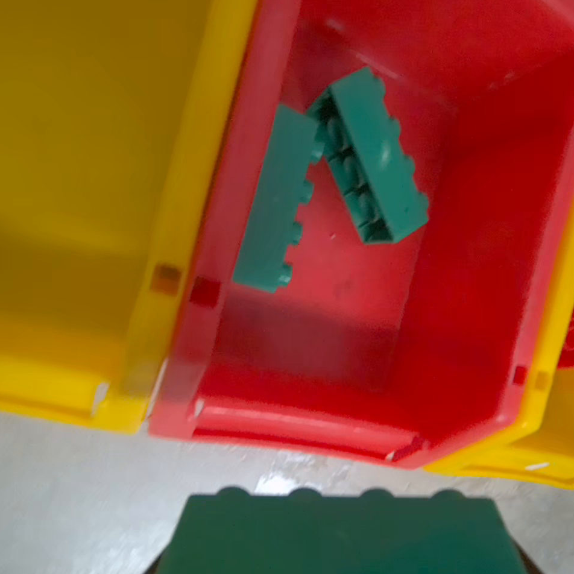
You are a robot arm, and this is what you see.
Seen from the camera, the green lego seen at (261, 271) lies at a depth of 0.150 metres.
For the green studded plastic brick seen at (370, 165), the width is 0.030 metres.
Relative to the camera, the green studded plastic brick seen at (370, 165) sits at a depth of 0.161 metres.
